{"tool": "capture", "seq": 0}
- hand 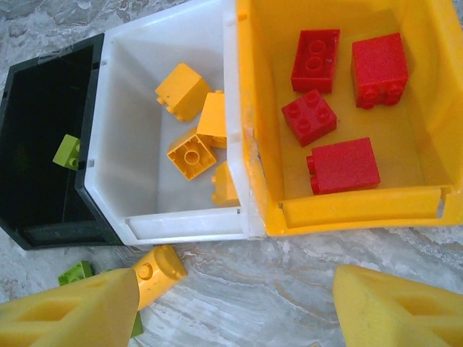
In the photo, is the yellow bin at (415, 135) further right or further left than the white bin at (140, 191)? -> Right
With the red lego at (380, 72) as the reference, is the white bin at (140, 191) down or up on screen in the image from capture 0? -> Down
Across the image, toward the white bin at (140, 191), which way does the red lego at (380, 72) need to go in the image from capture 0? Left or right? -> Left
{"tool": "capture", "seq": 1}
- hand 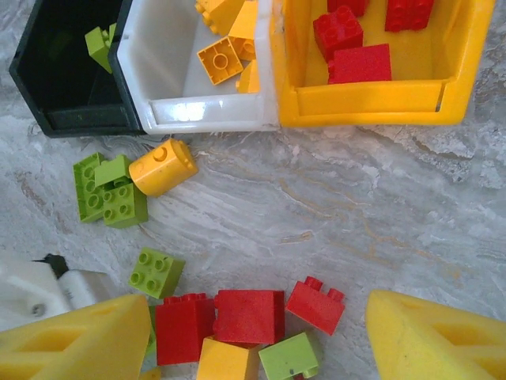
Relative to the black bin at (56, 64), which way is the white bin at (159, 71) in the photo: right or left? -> Right
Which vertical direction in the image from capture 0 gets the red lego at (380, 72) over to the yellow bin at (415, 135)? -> Down
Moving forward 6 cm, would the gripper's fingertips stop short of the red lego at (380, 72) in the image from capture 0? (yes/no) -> Yes
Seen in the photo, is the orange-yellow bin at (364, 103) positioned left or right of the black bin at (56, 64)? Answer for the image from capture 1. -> Right
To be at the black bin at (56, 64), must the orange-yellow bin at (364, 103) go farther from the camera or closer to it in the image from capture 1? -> Farther
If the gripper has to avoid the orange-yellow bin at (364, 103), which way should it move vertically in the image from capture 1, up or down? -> Down
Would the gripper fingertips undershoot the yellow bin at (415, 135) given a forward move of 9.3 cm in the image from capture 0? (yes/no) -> Yes
